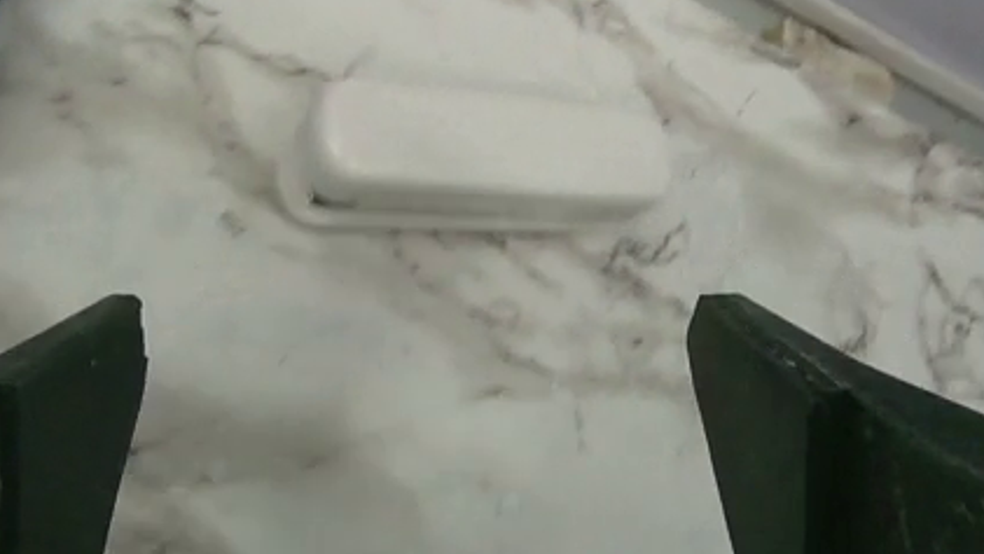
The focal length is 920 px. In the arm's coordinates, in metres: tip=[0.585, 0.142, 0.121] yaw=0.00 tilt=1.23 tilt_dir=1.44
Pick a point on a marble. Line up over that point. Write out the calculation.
Marble: at (386, 417)
Where the gripper would land: (289, 386)
Gap right in the picture ≈ 0.027 m
Gap up in the picture ≈ -0.007 m
Picture right, in the arm's axes = (cos(yaw), sin(yaw)) = (cos(0.00), sin(0.00)) = (1.000, 0.000)
Picture up, in the arm's axes = (-sin(yaw), cos(yaw)) = (0.000, 1.000)
Move = gap right * picture right + gap up * picture up = 0.027 * (1.000, 0.000) + (-0.007) * (0.000, 1.000) = (0.027, -0.007) m
New position = tip + move = (0.585, 0.142) + (0.027, -0.007) = (0.612, 0.135) m
Length of the move = sqrt(0.027^2 + (-0.007)^2) = 0.028 m
Lined up already (within 0.02 m)? 0.028 >= 0.02, so no
